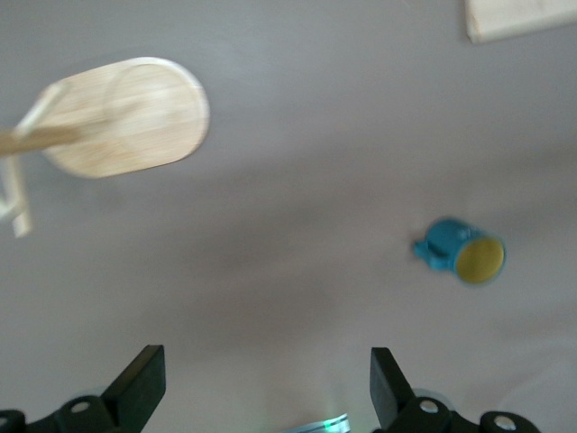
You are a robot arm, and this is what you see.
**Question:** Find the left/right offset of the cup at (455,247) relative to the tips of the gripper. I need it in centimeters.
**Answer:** right by 24.5

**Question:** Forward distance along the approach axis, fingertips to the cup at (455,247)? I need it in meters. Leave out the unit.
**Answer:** 0.334

